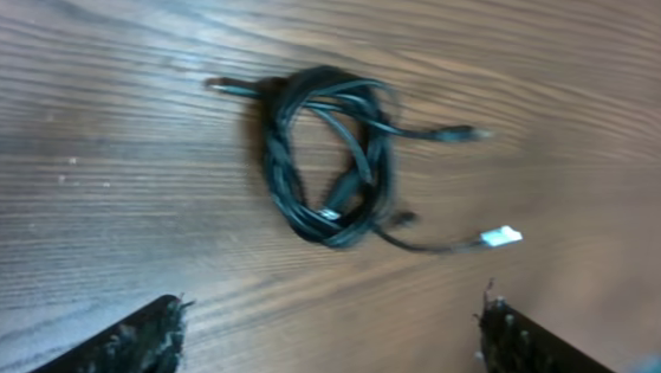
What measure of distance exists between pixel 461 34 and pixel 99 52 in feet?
0.815

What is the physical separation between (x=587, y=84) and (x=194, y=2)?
387mm

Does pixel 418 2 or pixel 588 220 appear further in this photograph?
pixel 588 220

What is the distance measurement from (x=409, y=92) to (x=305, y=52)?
89 mm

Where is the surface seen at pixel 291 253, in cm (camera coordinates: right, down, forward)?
(-2.7, 4.7, 27.0)

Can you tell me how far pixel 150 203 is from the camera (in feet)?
0.721

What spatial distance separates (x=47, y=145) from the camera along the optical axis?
0.628ft

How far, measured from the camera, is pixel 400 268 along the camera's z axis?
0.323 meters

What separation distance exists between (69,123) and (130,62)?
0.142 feet

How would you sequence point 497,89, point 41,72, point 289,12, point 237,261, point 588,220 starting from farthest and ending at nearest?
point 588,220
point 497,89
point 237,261
point 289,12
point 41,72

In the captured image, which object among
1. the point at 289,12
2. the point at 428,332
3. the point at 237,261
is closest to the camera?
the point at 289,12

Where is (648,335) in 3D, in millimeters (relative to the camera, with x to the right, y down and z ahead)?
(529, 248, 624)

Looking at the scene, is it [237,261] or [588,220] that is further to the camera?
[588,220]

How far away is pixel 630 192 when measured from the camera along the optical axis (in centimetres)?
48.8

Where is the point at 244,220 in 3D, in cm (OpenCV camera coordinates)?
(-5.5, 2.2, 24.9)

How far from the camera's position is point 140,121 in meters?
0.208

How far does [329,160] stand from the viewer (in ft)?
0.879

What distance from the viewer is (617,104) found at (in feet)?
1.401

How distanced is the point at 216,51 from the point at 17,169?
0.115m

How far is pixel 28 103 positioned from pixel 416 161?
246 millimetres

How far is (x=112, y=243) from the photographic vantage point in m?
0.215

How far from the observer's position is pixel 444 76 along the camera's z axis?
0.983ft

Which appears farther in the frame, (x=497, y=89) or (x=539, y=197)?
(x=539, y=197)
